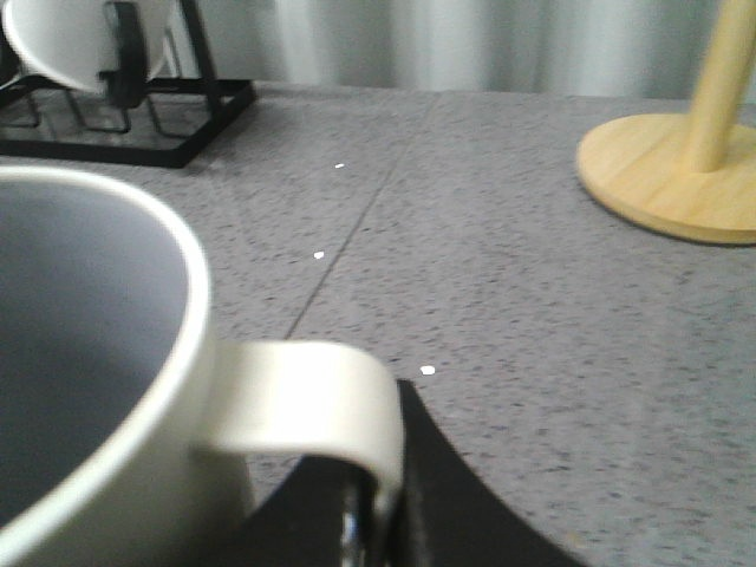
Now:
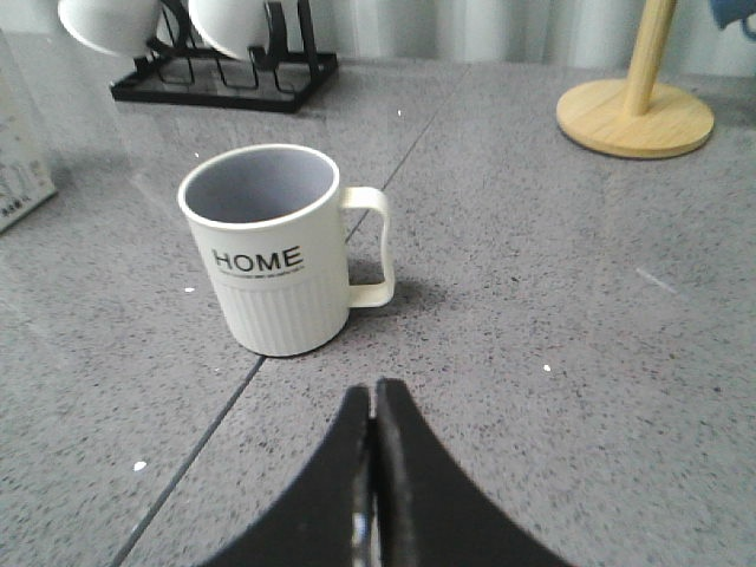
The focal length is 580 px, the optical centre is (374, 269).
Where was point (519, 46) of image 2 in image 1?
[503, 68]
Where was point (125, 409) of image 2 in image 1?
out of view
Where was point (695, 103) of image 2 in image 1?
out of view
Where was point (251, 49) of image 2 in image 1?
[103, 74]
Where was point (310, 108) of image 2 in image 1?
[207, 159]
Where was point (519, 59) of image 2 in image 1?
[504, 86]
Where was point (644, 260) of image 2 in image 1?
out of view
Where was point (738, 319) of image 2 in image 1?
out of view
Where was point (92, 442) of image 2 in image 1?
out of view
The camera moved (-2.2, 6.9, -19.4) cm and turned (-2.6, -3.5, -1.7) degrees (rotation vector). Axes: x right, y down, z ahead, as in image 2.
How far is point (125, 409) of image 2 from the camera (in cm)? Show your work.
In image 1: out of view, so can't triangulate
Depth ≈ 31.9 cm
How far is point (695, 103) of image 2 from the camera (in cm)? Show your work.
In image 1: out of view, so can't triangulate
Depth ≈ 51.0 cm
